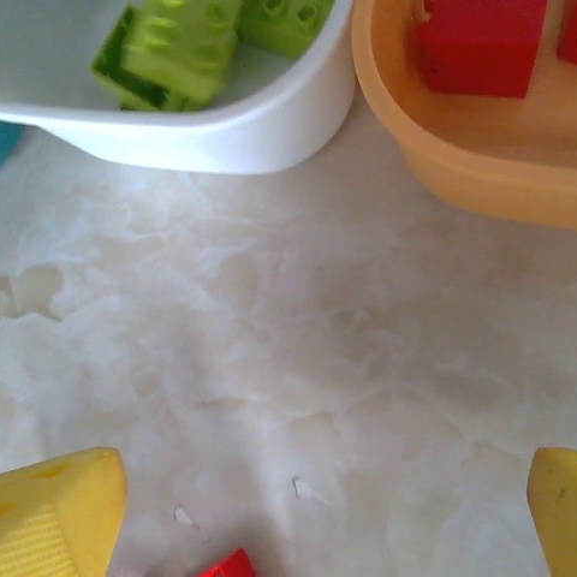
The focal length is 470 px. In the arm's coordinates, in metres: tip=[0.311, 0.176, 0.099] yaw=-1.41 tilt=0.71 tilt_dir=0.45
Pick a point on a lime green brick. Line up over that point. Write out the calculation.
Lime green brick: at (182, 42)
Spot straight below the gripper: (381, 438)
Error right in the image ≈ -0.068 m
Error up in the image ≈ 0.151 m
Image right, in the arm's axes = (cos(yaw), sin(yaw)) = (cos(-1.41), sin(-1.41)) = (0.160, -0.987)
Image up, in the arm's axes = (-sin(yaw), cos(yaw)) = (0.987, 0.160)
Move = error right × image right + error up × image up = -0.068 × (0.160, -0.987) + 0.151 × (0.987, 0.160) = (0.138, 0.091) m
Target = tip + move = (0.311, 0.176) + (0.138, 0.091) = (0.449, 0.267) m
Distance to move = √(0.138² + 0.091²) = 0.165 m
Lined up already (within 0.02 m)? 0.165 ≥ 0.02, so no
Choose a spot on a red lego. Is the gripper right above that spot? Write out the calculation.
Red lego: at (477, 47)
Spot straight below the gripper: (381, 438)
Error right in the image ≈ 0.043 m
Error up in the image ≈ 0.134 m
Image right, in the arm's axes = (cos(yaw), sin(yaw)) = (cos(-1.41), sin(-1.41)) = (0.160, -0.987)
Image up, in the arm's axes = (-sin(yaw), cos(yaw)) = (0.987, 0.160)
Move = error right × image right + error up × image up = 0.043 × (0.160, -0.987) + 0.134 × (0.987, 0.160) = (0.139, -0.021) m
Target = tip + move = (0.311, 0.176) + (0.139, -0.021) = (0.450, 0.155) m
Distance to move = √(0.139² + (-0.021)²) = 0.141 m
Lined up (within 0.02 m)? 0.141 ≥ 0.02, so no
